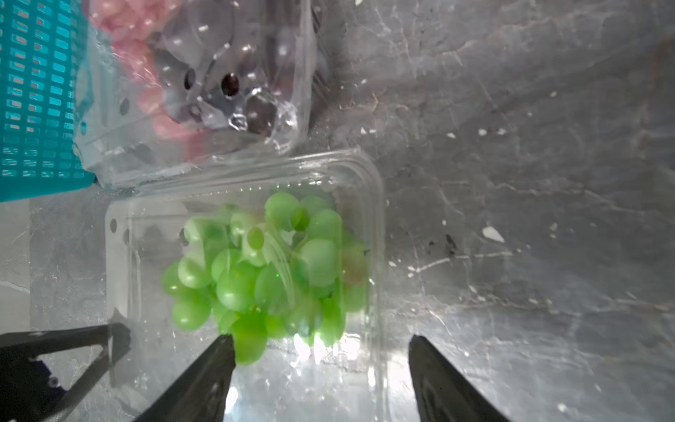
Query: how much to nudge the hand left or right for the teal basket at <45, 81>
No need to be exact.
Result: 0.27 m to the left
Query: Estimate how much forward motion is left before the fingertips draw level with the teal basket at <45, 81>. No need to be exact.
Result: 0.19 m
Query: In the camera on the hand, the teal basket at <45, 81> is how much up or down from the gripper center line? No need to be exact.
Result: 0.09 m up
